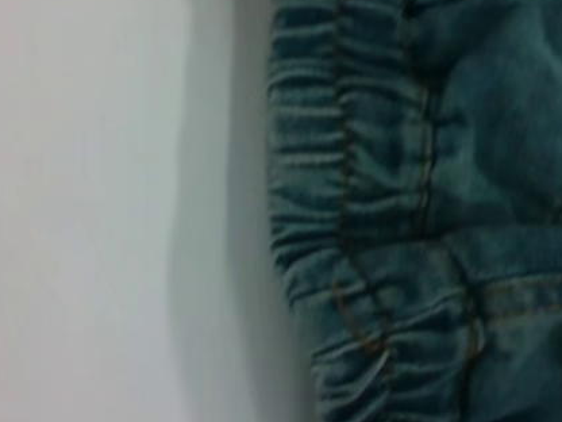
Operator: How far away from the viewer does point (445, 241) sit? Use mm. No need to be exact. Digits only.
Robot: 226
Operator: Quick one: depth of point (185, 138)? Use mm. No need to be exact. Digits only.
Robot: 207
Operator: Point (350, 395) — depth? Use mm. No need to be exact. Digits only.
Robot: 203
